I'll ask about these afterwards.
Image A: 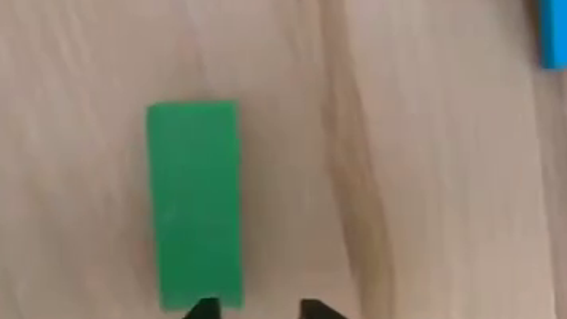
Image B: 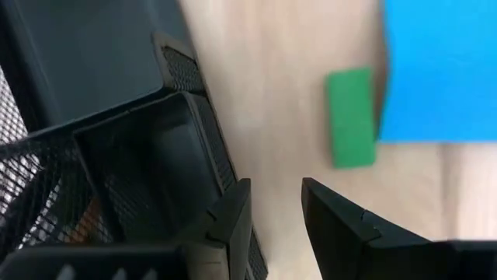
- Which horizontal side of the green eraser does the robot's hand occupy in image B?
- Left.
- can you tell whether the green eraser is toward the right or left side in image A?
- Left.
